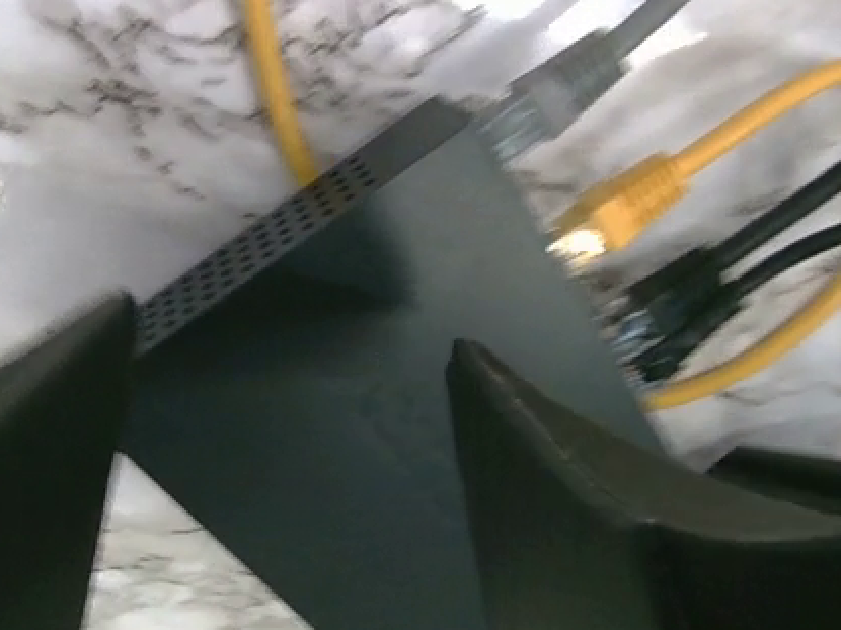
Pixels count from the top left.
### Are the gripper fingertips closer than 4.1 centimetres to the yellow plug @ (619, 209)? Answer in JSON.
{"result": false}

